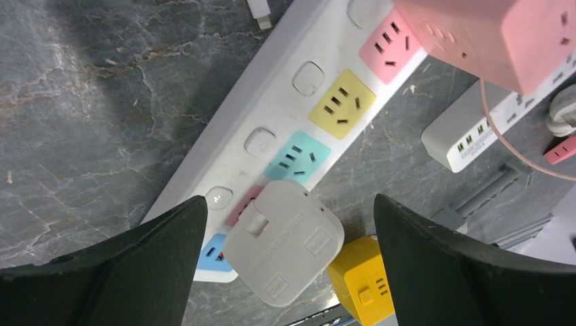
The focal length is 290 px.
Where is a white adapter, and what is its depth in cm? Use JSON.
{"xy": [284, 239], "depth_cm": 16.6}
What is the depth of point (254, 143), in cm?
15.5
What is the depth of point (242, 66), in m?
0.161
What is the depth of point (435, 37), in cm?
14.1
